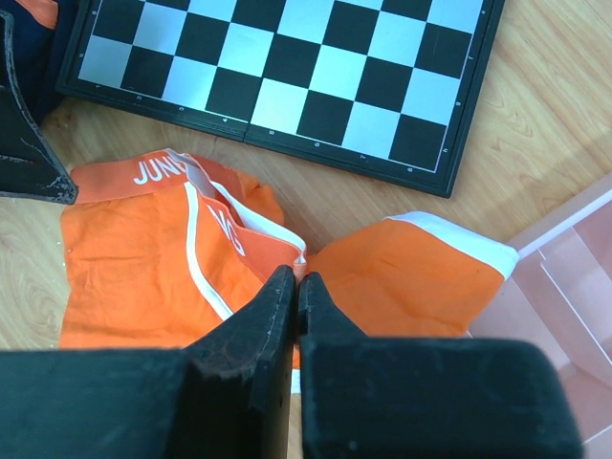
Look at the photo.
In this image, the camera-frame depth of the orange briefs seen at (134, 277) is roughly 325 millimeters.
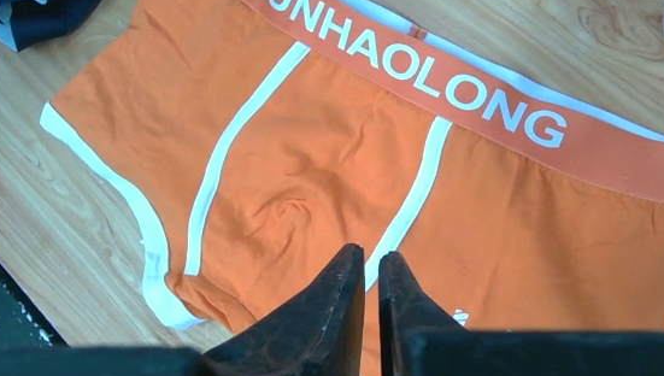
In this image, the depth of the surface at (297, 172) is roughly 285 millimeters.
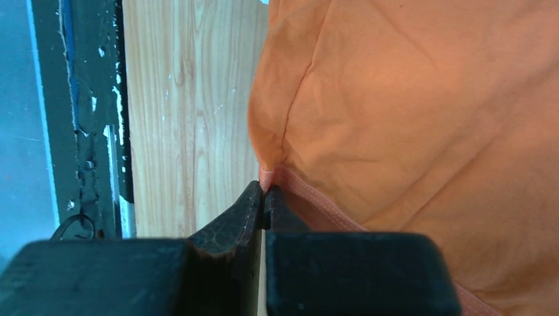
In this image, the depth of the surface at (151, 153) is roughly 205 millimeters.
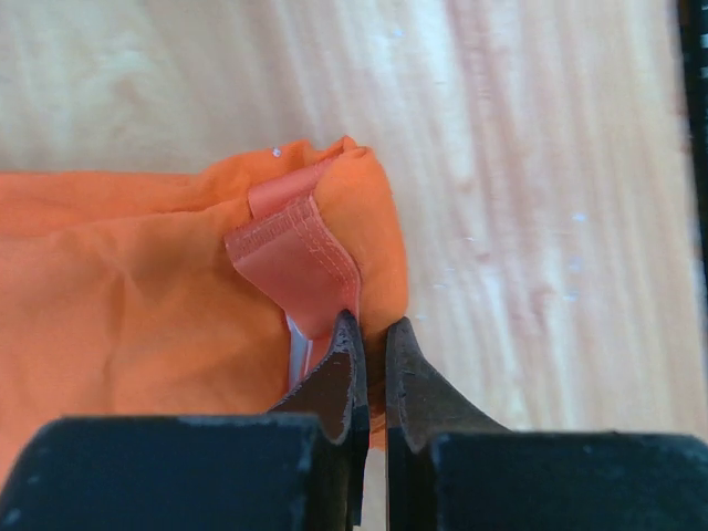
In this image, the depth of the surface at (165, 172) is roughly 157 millimeters.
